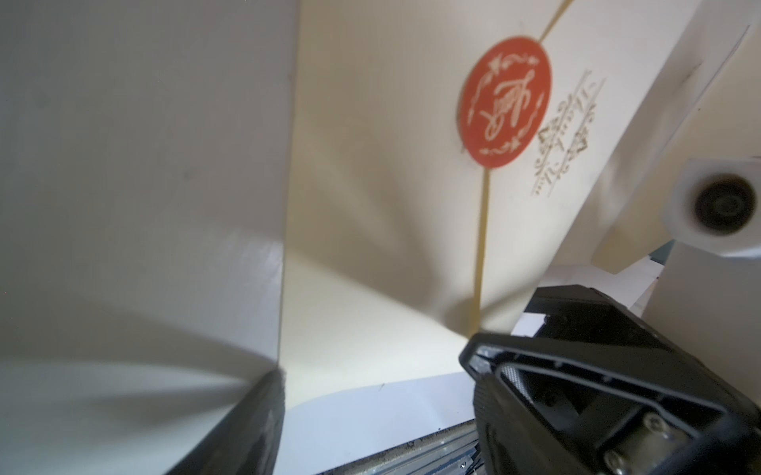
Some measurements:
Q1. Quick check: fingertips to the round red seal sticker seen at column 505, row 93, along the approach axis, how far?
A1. 0.8 inches

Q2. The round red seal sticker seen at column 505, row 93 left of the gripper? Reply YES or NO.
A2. NO

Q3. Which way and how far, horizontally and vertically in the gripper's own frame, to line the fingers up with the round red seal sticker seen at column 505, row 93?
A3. right 1.4 inches and up 3.5 inches

